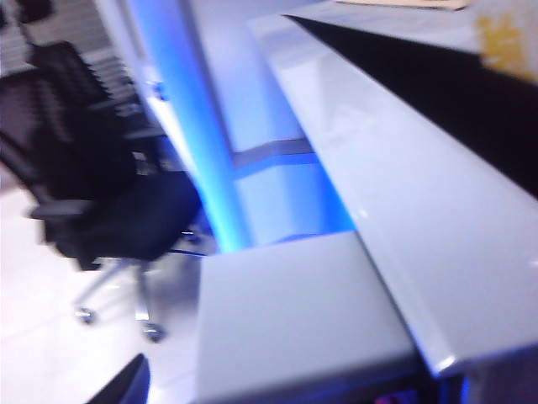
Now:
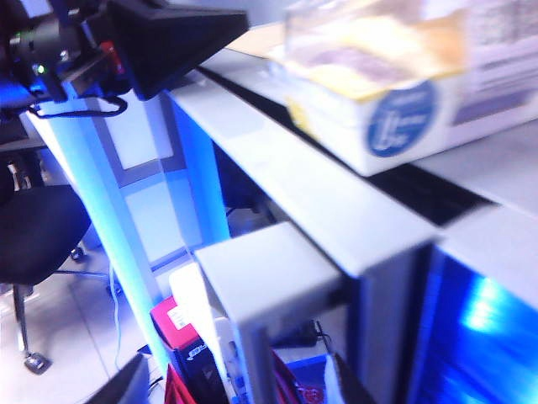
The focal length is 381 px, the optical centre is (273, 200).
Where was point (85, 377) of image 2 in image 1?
[194, 351]
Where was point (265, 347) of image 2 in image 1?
moved
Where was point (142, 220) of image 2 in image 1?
[253, 205]
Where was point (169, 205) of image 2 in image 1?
[280, 191]
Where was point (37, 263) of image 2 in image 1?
[157, 241]
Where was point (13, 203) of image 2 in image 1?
[139, 186]
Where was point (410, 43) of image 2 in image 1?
out of view
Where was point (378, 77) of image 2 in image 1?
out of view
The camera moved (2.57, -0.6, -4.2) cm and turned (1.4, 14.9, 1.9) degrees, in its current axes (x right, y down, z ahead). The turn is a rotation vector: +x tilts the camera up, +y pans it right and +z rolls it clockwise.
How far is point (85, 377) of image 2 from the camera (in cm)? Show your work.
In image 1: (194, 351)
Lens distortion: small
Corrected for the turn = (194, 351) rotated by (-1.4, -14.9, -1.9) degrees = (87, 381)
Parallax in y = 381 - 377 = 4 px, too small to triangulate
Estimated depth ~ 117.5 cm
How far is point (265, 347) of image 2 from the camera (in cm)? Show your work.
In image 1: it moved, so can't triangulate
Estimated depth ~ 11.6 cm
